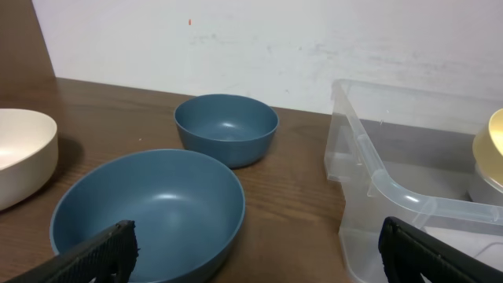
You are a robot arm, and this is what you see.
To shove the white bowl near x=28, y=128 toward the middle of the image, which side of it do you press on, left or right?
left
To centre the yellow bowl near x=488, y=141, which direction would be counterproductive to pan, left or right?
left
